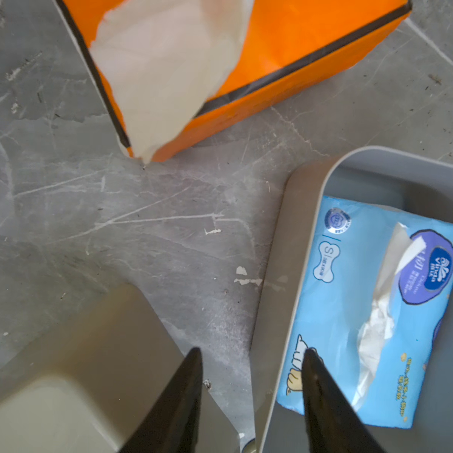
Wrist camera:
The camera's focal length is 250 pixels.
Q: Would shifting the blue tissue pack at (353, 231) a little to the right in the picture bring it closer to the purple badge at (426, 272) there?
A: Yes
Q: If this image were mirrored left-to-right, would the purple badge at (426, 272) then be to the right or left of the blue tissue pack at (353, 231)?
A: Left
